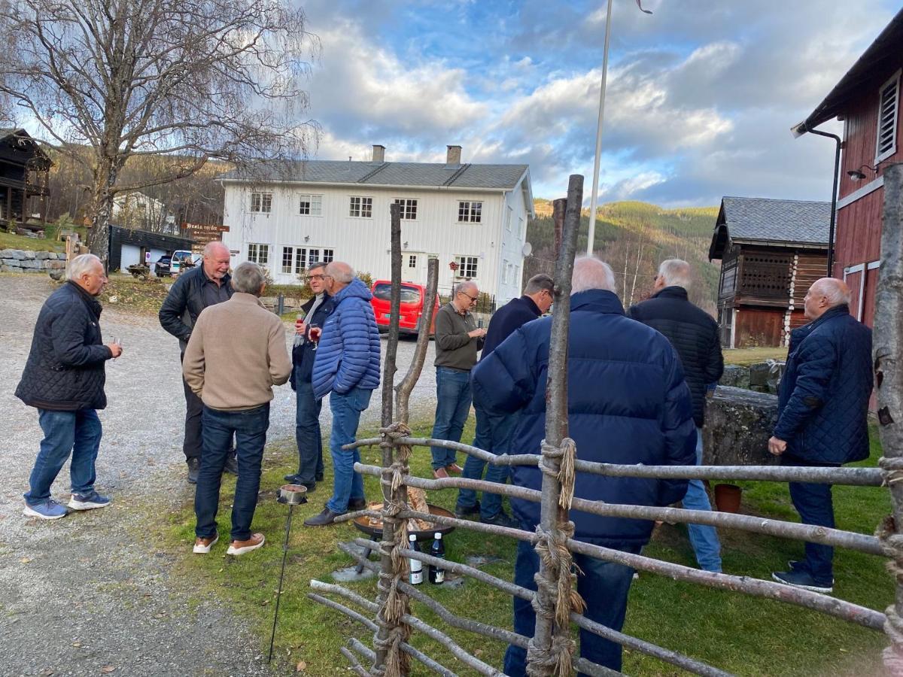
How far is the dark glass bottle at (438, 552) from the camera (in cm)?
399.4
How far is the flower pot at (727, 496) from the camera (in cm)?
498.4
